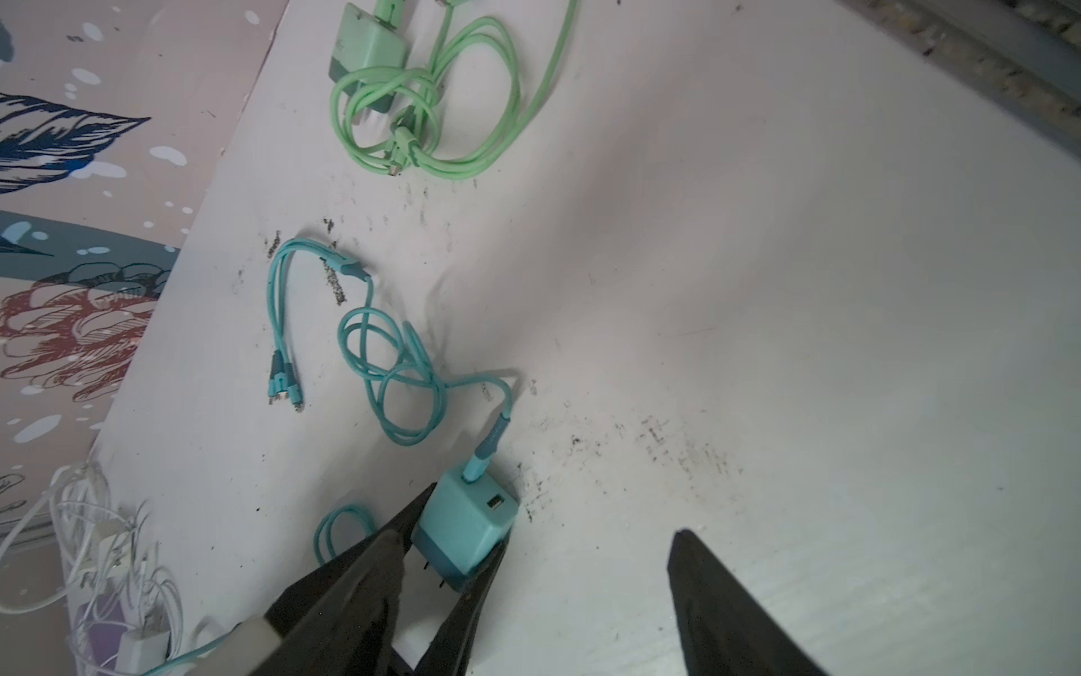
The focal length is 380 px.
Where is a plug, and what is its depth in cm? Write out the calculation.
Pixel: (468, 527)
Edges: (429, 498), (492, 548)
Size in the image = sqrt((492 - 429)^2 + (548 - 498)^2) = 80 px
Real size: about 4.0 cm
Distance = focal length * real size / size in the image = 380 * 4.0 / 80 = 19.0 cm
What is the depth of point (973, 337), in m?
0.12
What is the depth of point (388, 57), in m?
0.24
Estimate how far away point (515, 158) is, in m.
0.21
